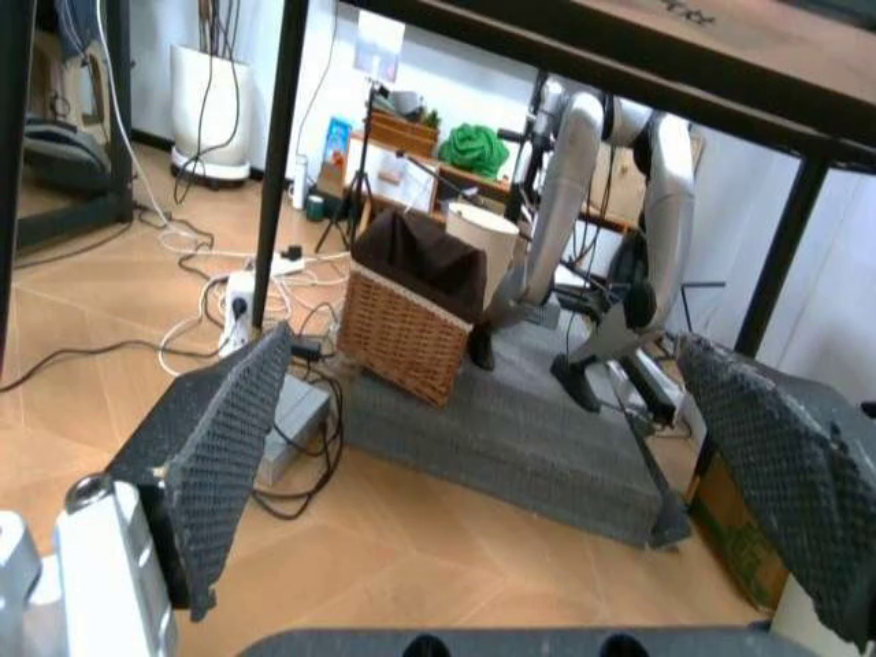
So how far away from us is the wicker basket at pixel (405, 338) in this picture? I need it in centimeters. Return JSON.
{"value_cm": 105.4}

